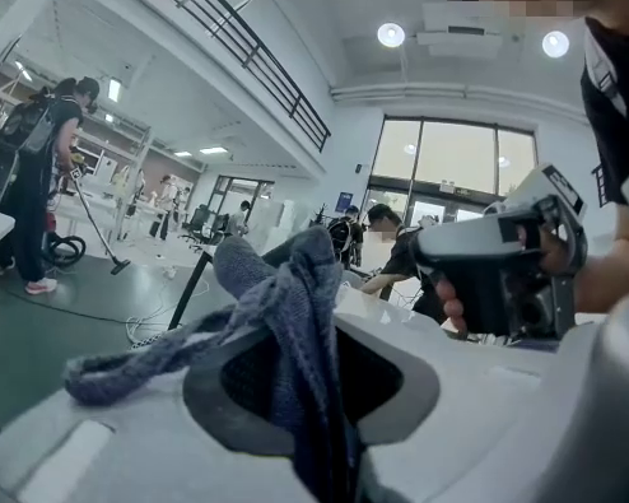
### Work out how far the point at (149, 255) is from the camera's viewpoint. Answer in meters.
2.74

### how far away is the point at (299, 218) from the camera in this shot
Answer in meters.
4.17

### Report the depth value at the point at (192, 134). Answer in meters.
3.87

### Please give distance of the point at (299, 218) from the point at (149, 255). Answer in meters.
3.02

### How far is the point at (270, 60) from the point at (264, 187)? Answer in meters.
3.52

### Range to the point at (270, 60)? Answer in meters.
2.24

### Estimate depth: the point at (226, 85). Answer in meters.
1.79

